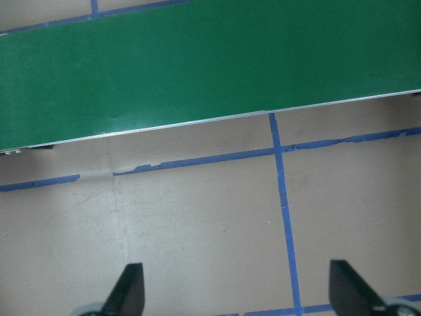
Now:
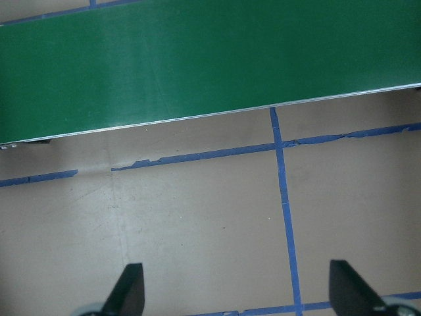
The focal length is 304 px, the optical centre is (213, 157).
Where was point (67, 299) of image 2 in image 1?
[69, 302]
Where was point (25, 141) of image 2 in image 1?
[29, 146]
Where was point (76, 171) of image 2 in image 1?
[79, 176]
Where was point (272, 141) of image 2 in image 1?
[272, 146]
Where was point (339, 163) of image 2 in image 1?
[337, 167]
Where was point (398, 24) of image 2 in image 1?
[394, 31]
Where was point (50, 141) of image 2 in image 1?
[53, 146]
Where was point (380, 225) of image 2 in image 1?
[379, 228]
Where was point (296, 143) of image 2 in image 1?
[295, 148]
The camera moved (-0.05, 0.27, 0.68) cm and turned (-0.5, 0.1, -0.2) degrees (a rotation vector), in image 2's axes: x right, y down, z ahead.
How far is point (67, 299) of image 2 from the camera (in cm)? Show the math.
Same point in image 1: (69, 302)
Lens distortion: small
With the camera's turn undone = (69, 302) rotated by (0.5, -0.1, 0.2) degrees = (68, 298)
Parallax in x = 68 - 67 = 1 px, too small to triangulate
Depth ≈ 46.8 cm
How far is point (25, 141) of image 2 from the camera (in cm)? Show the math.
Same point in image 1: (29, 146)
Lens distortion: small
With the camera's turn undone = (29, 146) rotated by (0.5, -0.1, 0.2) degrees = (28, 143)
Parallax in x = 28 - 25 = 3 px, too small to triangulate
Depth ≈ 39.0 cm
